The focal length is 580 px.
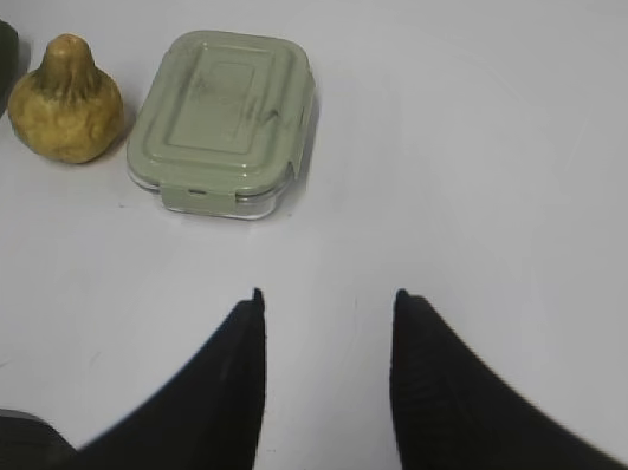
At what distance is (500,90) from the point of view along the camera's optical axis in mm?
474

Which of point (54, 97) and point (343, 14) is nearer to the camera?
point (54, 97)

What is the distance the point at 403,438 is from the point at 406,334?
22 mm

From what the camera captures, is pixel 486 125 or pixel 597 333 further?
pixel 486 125

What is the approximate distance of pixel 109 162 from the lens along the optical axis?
1.380 feet

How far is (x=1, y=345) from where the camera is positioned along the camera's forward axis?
1.135 feet

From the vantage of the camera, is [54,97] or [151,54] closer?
[54,97]

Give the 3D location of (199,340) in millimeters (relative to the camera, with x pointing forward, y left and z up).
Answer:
(351, 68, -63)

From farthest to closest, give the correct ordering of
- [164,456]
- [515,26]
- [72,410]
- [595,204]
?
[515,26] → [595,204] → [72,410] → [164,456]

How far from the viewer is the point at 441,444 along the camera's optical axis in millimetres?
82

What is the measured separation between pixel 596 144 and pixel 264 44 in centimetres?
26.5

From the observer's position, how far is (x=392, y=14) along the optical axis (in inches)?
20.57

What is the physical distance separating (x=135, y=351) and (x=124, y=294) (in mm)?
39

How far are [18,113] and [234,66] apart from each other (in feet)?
0.464

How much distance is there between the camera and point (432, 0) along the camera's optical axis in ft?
1.757

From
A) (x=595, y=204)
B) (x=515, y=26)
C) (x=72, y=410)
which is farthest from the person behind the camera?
(x=515, y=26)

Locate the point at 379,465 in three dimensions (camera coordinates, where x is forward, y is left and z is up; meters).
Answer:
(0.315, -0.035, -0.123)

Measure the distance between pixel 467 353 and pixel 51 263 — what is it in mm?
339

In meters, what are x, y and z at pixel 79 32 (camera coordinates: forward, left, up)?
(0.493, 0.196, 0.170)

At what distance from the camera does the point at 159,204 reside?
402mm

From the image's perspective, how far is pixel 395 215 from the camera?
0.403 meters

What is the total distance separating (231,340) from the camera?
9.8 centimetres

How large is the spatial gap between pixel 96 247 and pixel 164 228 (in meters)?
0.044
